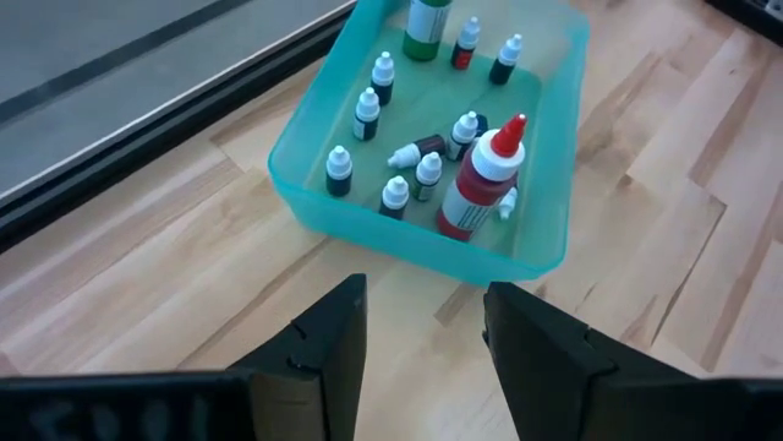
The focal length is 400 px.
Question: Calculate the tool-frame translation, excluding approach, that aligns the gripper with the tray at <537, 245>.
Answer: You'd move 8.6 cm to the right and 5.0 cm down.

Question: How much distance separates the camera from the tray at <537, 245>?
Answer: Estimated at 26.9 cm.

